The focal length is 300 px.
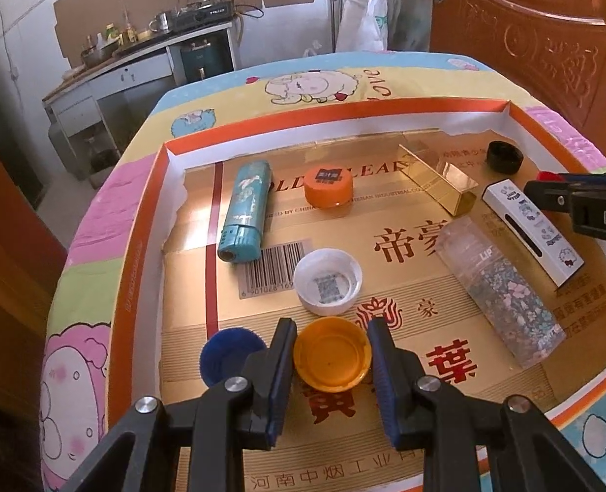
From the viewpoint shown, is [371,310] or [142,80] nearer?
[371,310]

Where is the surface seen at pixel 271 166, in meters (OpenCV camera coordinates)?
(-0.023, -0.056, 0.211)

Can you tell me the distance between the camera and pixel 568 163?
15.6 centimetres

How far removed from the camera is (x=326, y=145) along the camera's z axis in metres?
0.220

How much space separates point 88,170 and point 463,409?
2212mm

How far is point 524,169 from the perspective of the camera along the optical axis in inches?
7.31

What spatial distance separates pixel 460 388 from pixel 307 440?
68 mm

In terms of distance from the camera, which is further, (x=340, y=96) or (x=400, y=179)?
(x=340, y=96)

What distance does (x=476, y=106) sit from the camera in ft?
0.684

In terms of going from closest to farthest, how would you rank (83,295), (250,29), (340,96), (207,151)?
(83,295) → (207,151) → (340,96) → (250,29)

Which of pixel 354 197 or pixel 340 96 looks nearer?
pixel 354 197

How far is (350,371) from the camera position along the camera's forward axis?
110 millimetres

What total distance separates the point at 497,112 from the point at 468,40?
2.333ft

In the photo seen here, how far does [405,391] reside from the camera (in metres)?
0.072

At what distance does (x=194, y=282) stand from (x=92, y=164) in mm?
2063

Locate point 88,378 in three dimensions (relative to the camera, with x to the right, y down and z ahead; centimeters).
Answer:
(-12.0, 7.1, 12.3)

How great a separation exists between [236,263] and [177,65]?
1620mm

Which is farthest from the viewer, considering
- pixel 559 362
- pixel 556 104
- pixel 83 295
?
pixel 556 104

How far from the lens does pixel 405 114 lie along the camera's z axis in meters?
0.213

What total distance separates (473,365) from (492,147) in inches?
6.57

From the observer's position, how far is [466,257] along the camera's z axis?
4.93 inches

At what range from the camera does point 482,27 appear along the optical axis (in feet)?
1.811

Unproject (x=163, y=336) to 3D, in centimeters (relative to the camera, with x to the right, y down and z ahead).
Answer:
(-7.1, 4.5, 13.6)
